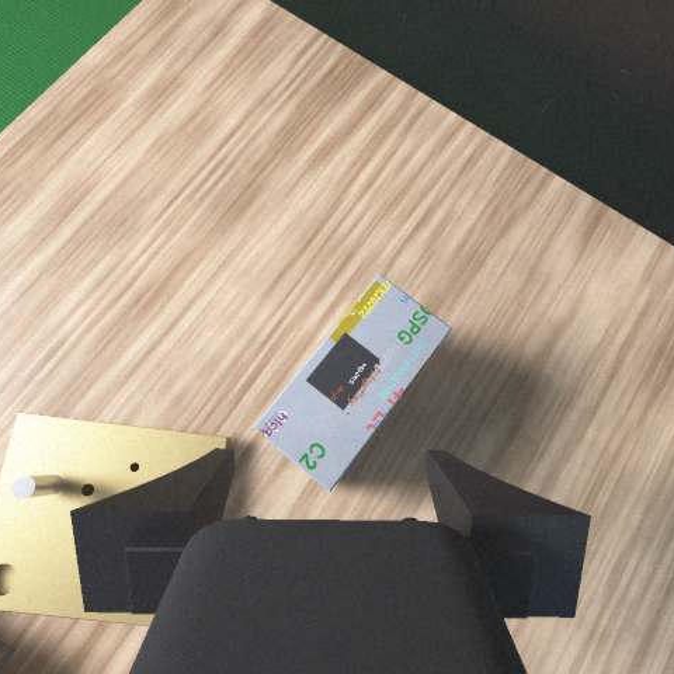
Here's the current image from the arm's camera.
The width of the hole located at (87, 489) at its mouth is 0.7 cm.
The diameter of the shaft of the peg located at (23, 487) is 1.1 cm.
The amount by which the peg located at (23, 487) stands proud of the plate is 3.0 cm.
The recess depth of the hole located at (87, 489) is 1.0 cm.
